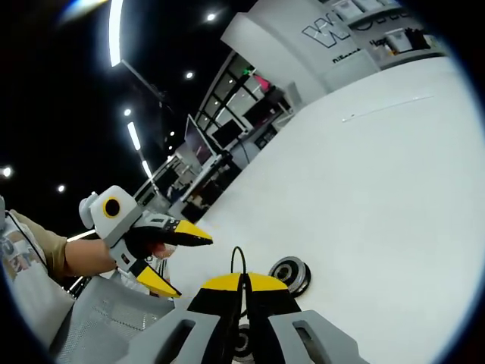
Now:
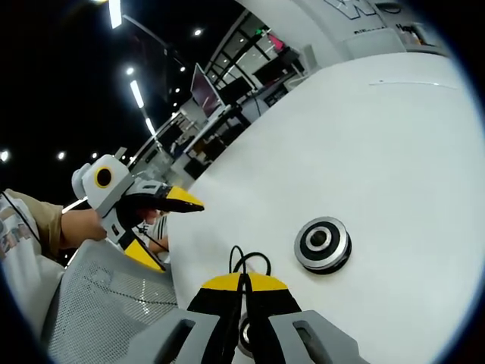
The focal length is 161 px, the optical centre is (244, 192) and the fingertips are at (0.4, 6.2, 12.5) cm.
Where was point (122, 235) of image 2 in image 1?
[133, 263]
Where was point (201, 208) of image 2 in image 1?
[210, 242]
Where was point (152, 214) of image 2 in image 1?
[160, 247]
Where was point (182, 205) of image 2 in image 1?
[190, 239]
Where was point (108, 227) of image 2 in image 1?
[118, 257]
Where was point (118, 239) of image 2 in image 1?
[129, 267]
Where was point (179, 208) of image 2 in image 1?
[187, 242]
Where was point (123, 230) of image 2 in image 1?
[134, 259]
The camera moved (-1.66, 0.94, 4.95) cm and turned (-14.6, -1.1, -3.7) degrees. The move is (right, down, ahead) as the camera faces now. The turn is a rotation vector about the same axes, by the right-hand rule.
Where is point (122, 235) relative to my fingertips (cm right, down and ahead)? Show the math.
In image 1: (133, 263)
Lens distortion: too large to triangulate
Depth ≈ 13.6 cm
Right of the camera ≈ -13.5 cm
Down from the camera ≈ 4.7 cm
From the fingertips = (right, down, depth) - fingertips = (-13.5, 4.7, 13.6) - (0.4, 6.2, 12.5) = (-13.9, -1.5, 1.1) cm
Is that point where the fingertips would close? no
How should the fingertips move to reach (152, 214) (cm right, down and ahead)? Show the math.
In image 1: (160, 247)
Lens distortion: too large to triangulate
Depth ≈ 21.7 cm
Right of the camera ≈ -14.0 cm
Down from the camera ≈ 3.3 cm
From the fingertips = (right, down, depth) - fingertips = (-14.0, 3.3, 21.7) - (0.4, 6.2, 12.5) = (-14.4, -2.9, 9.2) cm
Is that point where the fingertips would close? no
